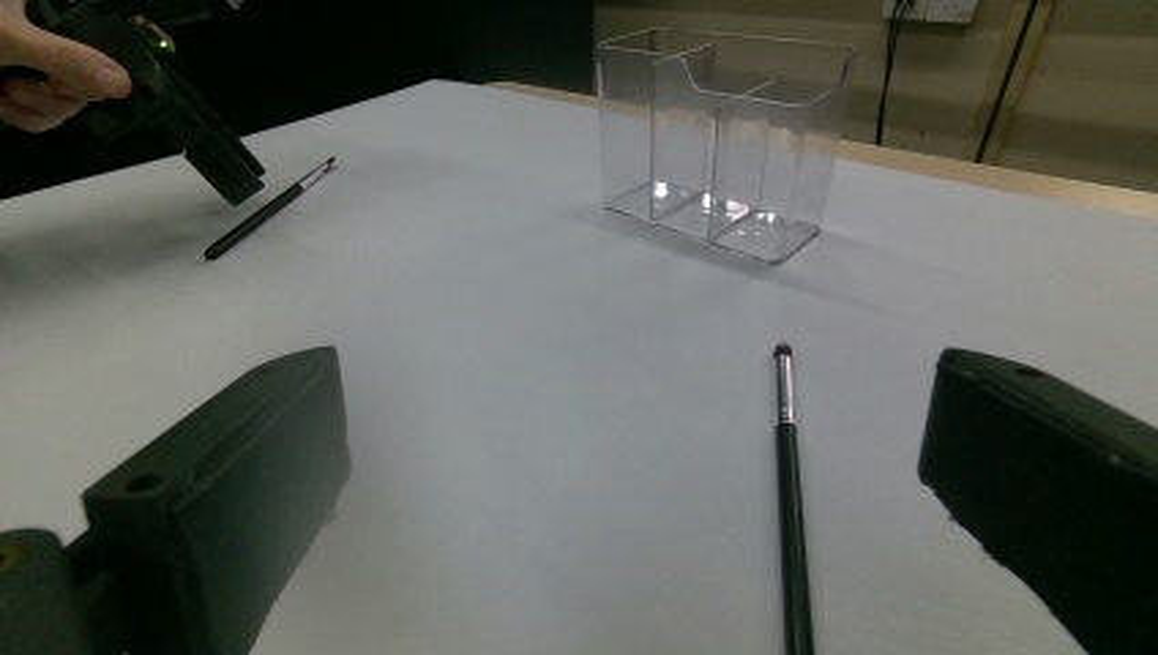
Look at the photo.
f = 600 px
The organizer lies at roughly 29.2 cm from the camera.
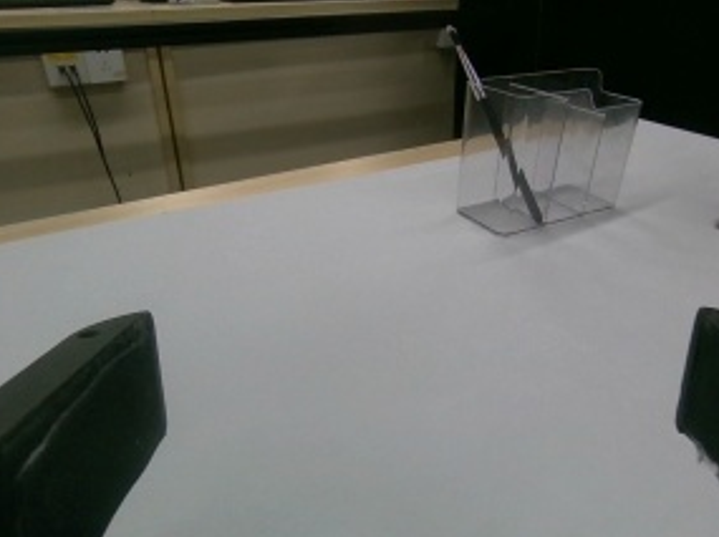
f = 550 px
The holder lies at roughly 37.5 cm from the camera.
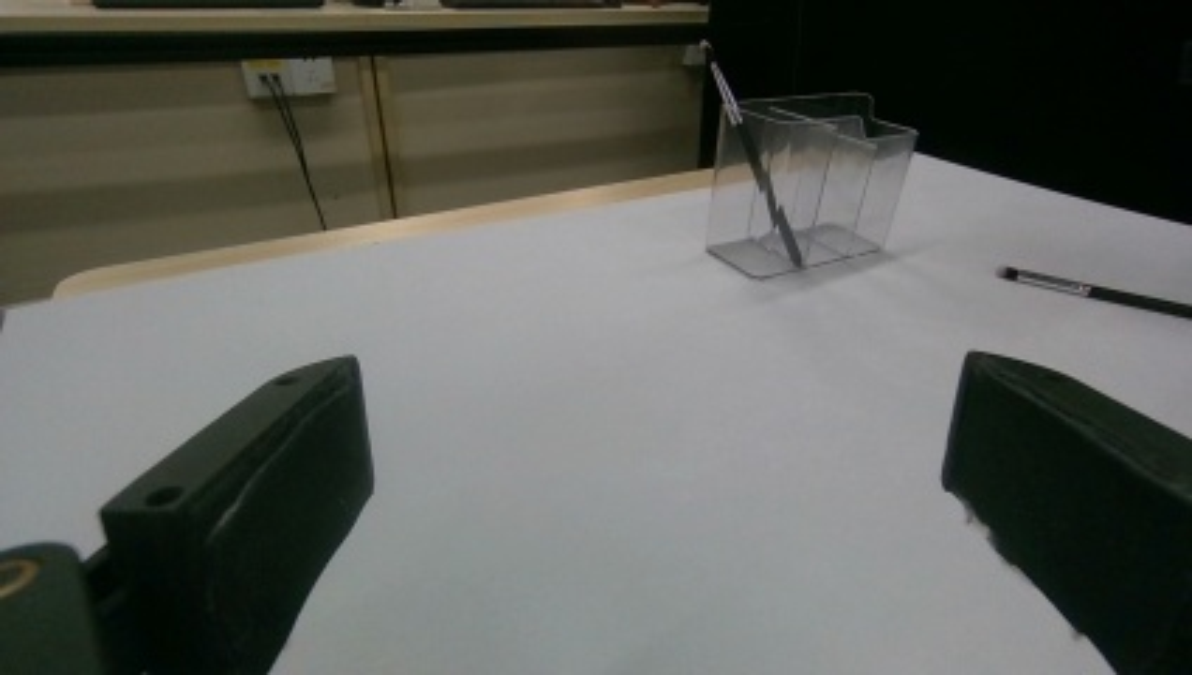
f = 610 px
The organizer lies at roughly 36.9 cm from the camera.
